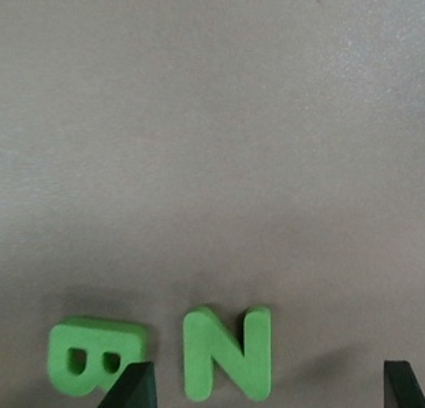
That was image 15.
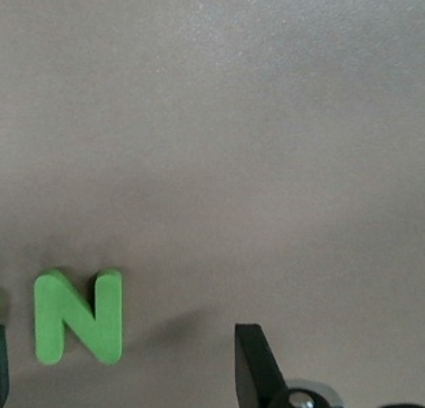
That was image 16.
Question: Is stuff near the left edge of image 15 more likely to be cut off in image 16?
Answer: Yes

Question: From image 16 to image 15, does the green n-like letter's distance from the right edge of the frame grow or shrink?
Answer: Shrink

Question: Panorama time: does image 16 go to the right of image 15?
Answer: Yes

